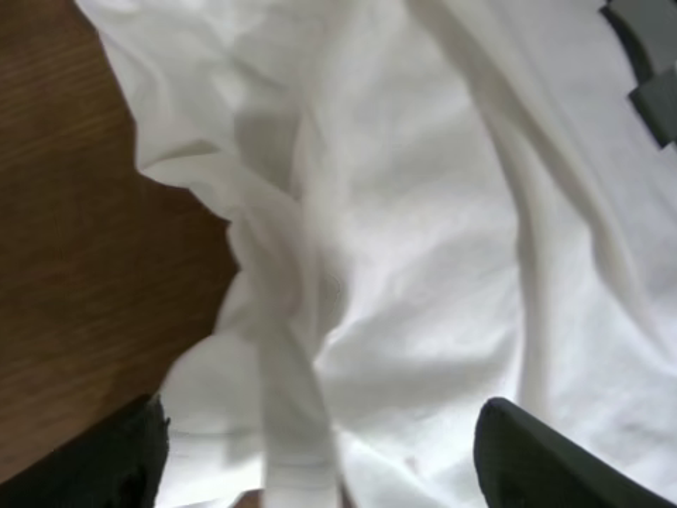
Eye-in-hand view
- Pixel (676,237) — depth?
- about 0.142 m
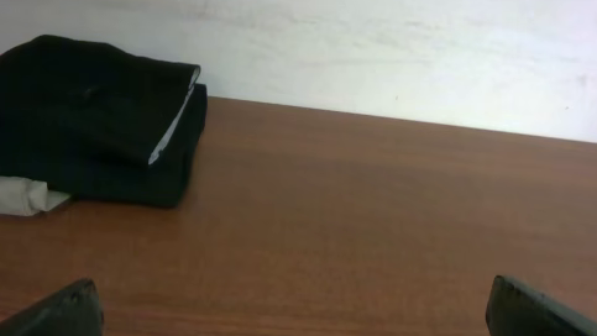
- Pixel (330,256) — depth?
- about 0.355 m
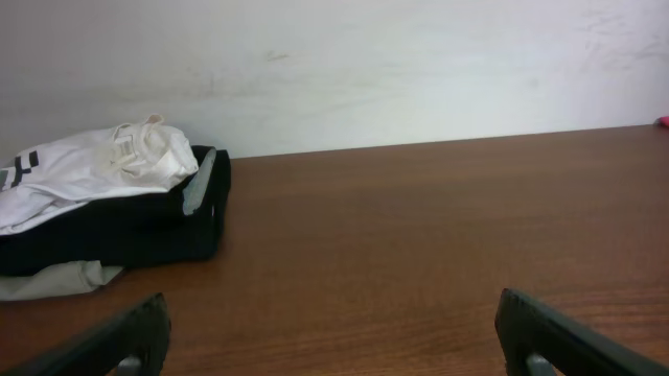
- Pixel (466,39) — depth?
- about 0.558 m
